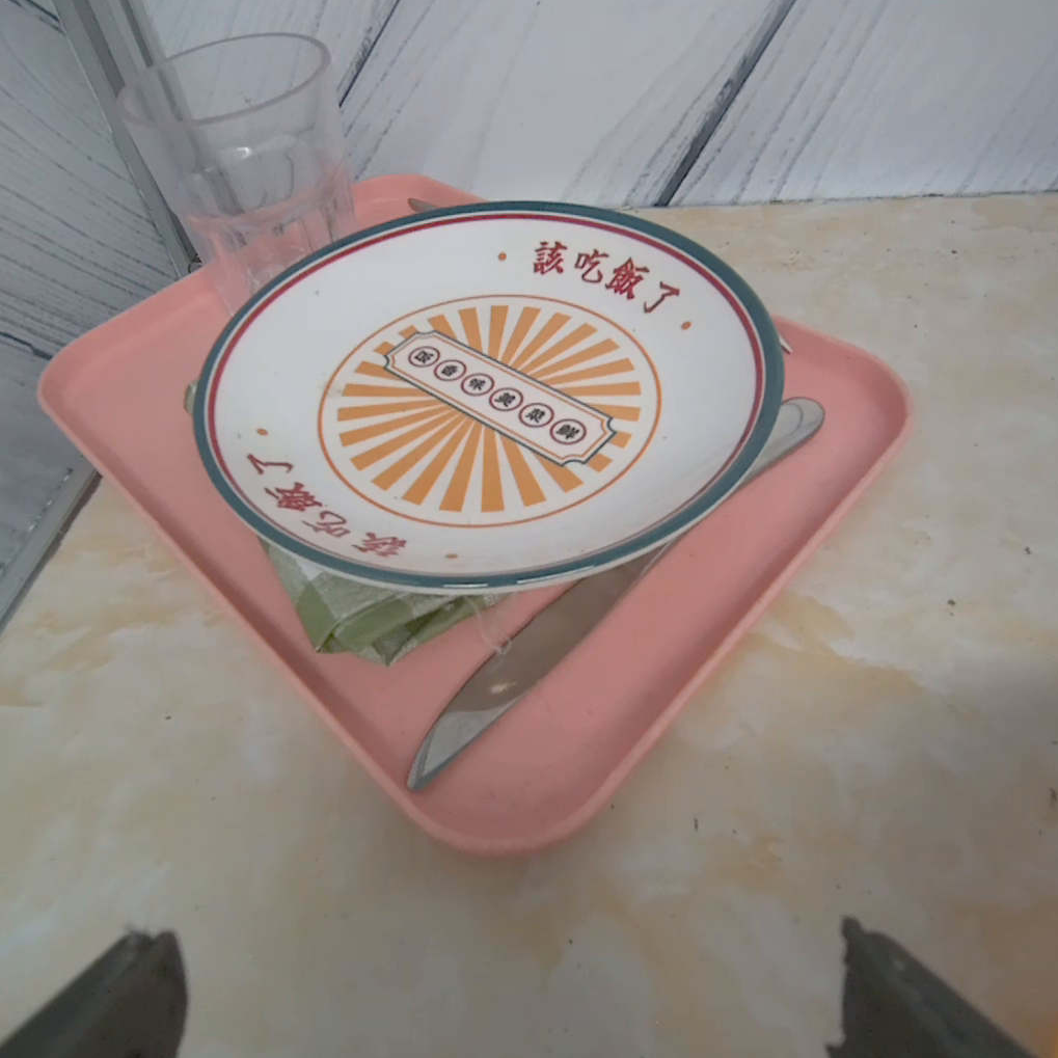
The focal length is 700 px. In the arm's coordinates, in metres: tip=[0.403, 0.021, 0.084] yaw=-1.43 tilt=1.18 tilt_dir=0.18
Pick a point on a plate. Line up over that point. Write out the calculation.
Plate: at (484, 396)
Going straight down, the gripper lands at: (506, 1028)
Offset right in the picture ≈ 0.001 m
Offset up in the picture ≈ 0.175 m
Picture right, in the arm's axes = (cos(yaw), sin(yaw)) = (cos(-1.43), sin(-1.43)) = (0.140, -0.990)
Picture up, in the arm's axes = (-sin(yaw), cos(yaw)) = (0.990, 0.140)
Move = offset right × picture right + offset up × picture up = 0.001 × (0.140, -0.990) + 0.175 × (0.990, 0.140) = (0.173, 0.024) m
Target = tip + move = (0.403, 0.021) + (0.173, 0.024) = (0.576, 0.045) m
Distance to move = √(0.173² + 0.024²) = 0.175 m
Lined up already (within 0.02 m)? 0.175 ≥ 0.02, so no
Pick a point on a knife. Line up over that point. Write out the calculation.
Knife: at (539, 642)
Going straight down, the gripper lands at: (506, 1028)
Offset right in the picture ≈ 0.013 m
Offset up in the picture ≈ 0.087 m
Picture right, in the arm's axes = (cos(yaw), sin(yaw)) = (cos(-1.43), sin(-1.43)) = (0.140, -0.990)
Picture up, in the arm's axes = (-sin(yaw), cos(yaw)) = (0.990, 0.140)
Move = offset right × picture right + offset up × picture up = 0.013 × (0.140, -0.990) + 0.087 × (0.990, 0.140) = (0.088, -0.001) m
Target = tip + move = (0.403, 0.021) + (0.088, -0.001) = (0.491, 0.020) m
Distance to move = √(0.088² + (-0.001)²) = 0.088 m
Lined up already (within 0.02 m)? 0.088 ≥ 0.02, so no
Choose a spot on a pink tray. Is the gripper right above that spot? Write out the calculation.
Pink tray: at (624, 680)
Going straight down, the gripper lands at: (506, 1028)
Offset right in the picture ≈ 0.037 m
Offset up in the picture ≈ 0.076 m
Picture right, in the arm's axes = (cos(yaw), sin(yaw)) = (cos(-1.43), sin(-1.43)) = (0.140, -0.990)
Picture up, in the arm's axes = (-sin(yaw), cos(yaw)) = (0.990, 0.140)
Move = offset right × picture right + offset up × picture up = 0.037 × (0.140, -0.990) + 0.076 × (0.990, 0.140) = (0.080, -0.026) m
Target = tip + move = (0.403, 0.021) + (0.080, -0.026) = (0.483, -0.005) m
Distance to move = √(0.080² + (-0.026)²) = 0.084 m
Lined up (within 0.02 m)? 0.084 ≥ 0.02, so no
